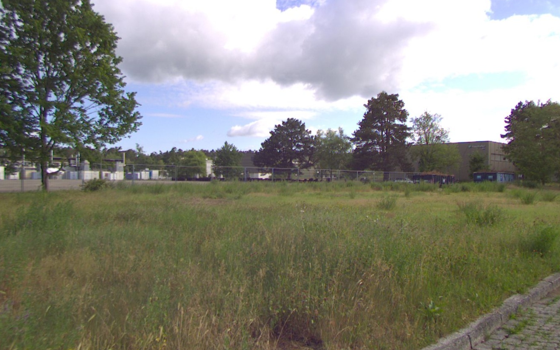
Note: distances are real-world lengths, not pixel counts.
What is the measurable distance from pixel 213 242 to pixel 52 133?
1563 centimetres

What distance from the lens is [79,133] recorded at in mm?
24160

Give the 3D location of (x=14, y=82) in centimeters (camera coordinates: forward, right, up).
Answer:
(1996, -1300, 436)

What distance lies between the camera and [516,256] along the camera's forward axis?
272 inches

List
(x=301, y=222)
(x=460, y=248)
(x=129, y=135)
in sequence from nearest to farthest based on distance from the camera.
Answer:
1. (x=460, y=248)
2. (x=301, y=222)
3. (x=129, y=135)

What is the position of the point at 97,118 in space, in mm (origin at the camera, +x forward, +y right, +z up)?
(24549, -10904, 3253)

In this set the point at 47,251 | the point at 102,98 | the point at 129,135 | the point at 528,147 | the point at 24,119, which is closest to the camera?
the point at 47,251

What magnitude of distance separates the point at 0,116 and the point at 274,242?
18.5 meters

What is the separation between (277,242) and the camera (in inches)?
258

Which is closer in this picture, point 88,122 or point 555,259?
point 555,259

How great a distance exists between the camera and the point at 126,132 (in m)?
24.7

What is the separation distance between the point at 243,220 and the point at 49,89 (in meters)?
18.7

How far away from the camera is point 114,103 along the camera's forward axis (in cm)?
2191

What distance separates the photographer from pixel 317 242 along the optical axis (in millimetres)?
6587

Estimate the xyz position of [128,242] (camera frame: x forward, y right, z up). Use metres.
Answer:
(6.22, -2.28, -0.99)

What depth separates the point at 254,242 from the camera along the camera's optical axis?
6.63m

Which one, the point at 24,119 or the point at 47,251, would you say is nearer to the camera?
the point at 47,251

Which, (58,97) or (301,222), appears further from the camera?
(58,97)

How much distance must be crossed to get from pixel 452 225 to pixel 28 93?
2007cm

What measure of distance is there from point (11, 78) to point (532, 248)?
71.9 feet

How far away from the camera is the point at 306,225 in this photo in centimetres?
766

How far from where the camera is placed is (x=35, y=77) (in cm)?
2047

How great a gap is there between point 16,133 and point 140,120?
656 centimetres
